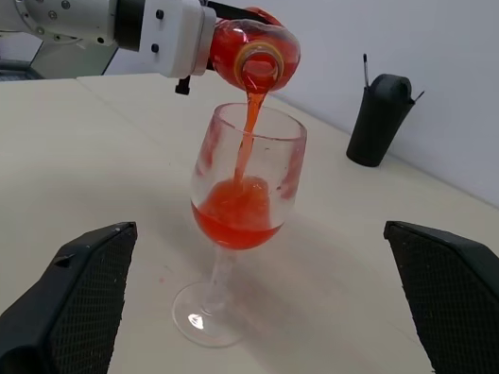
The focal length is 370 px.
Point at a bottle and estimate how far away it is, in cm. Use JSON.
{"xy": [253, 55], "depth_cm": 23.4}
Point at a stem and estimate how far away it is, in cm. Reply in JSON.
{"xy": [215, 296], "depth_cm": 31.9}
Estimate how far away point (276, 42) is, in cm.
23.5
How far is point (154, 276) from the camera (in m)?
0.331
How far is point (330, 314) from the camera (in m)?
0.328
